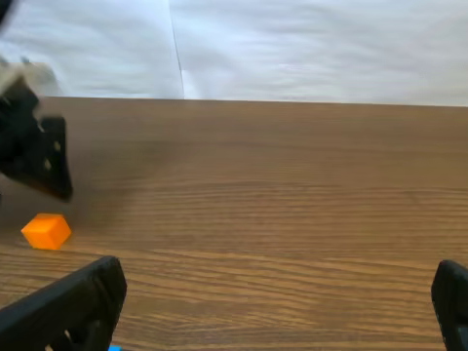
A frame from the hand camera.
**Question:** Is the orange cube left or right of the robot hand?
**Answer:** Left

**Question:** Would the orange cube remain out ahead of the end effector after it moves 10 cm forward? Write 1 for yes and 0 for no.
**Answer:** 1

